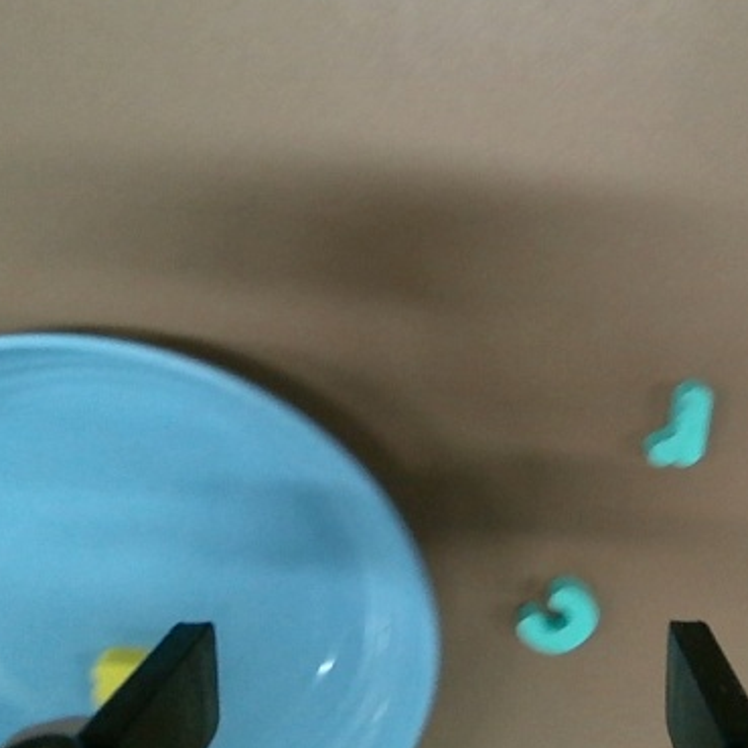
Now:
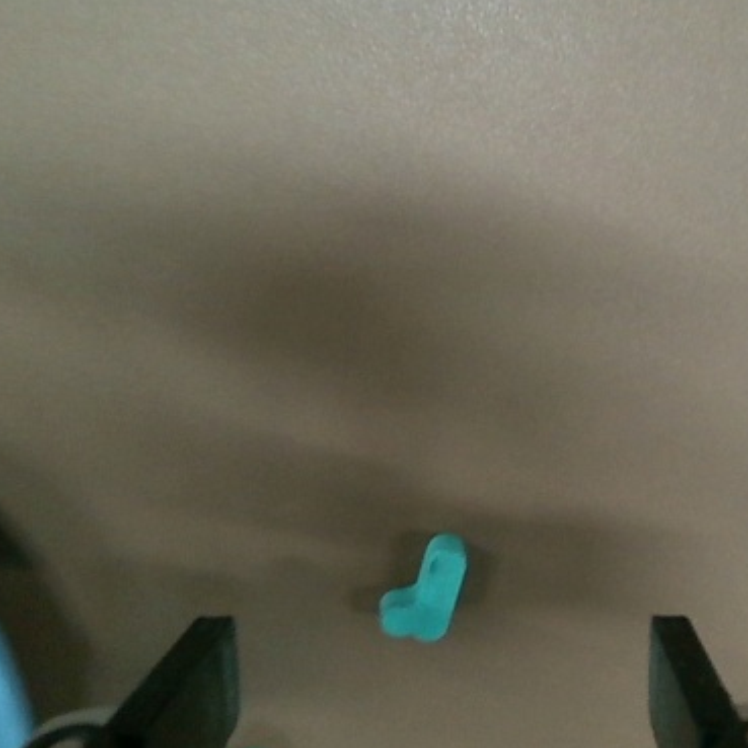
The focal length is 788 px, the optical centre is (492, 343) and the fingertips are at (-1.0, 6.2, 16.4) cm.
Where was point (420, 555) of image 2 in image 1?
[669, 401]
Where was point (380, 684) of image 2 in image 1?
[651, 509]
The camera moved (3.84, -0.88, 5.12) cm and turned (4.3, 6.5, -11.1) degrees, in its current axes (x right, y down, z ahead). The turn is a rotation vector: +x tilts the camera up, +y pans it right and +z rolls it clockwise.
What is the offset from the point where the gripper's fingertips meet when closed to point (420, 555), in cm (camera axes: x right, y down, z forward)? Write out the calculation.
Same point in image 1: (669, 401)
Lens distortion: small
With the camera's turn undone = (669, 401) rotated by (-4.3, -6.5, 11.1) degrees = (559, 483)
Shift in x = 559 - 420 = 139 px
Pixels from centre = 559 - 492 = 67 px
Depth = (focal length · move right - pixels from centre · move ahead) / shift = (788 · 3.84 - 67 · 5.12) / 139 = (3025.92 - 343.04) / 139 = 2682.88 / 139 = 19.3 cm
Right of the camera = (x - centre x) · depth / focal length = (420 - 492) · 19.3 / 788 = -1.8 cm
Down from the camera = (y - centre y) · depth / focal length = (555 - 343) · 19.3 / 788 = 5.2 cm
From the fingertips = (right, down, depth) - fingertips = (-1.8, 5.2, 19.3) - (-1.0, 6.2, 16.4) = (-0.8, -1.0, 2.9) cm
Would closing now pinch that exact spot? no
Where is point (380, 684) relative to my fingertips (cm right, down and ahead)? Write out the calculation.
Same point in image 1: (651, 509)
Lens distortion: small
With the camera's turn undone = (651, 509) rotated by (-4.3, -6.5, 11.1) degrees = (522, 588)
Shift in x = 522 - 380 = 142 px
Pixels from centre = 522 - 492 = 30 px
Depth = (focal length · move right - pixels from centre · move ahead) / shift = (788 · 3.84 - 30 · 5.12) / 142 = (3025.92 - 153.6) / 142 = 2872.32 / 142 = 20.2 cm
Right of the camera = (x - centre x) · depth / focal length = (380 - 492) · 20.2 / 788 = -2.9 cm
Down from the camera = (y - centre y) · depth / focal length = (684 - 343) · 20.2 / 788 = 8.7 cm
From the fingertips = (right, down, depth) - fingertips = (-2.9, 8.7, 20.2) - (-1.0, 6.2, 16.4) = (-1.9, 2.5, 3.8) cm
Would closing now pinch that exact spot? no
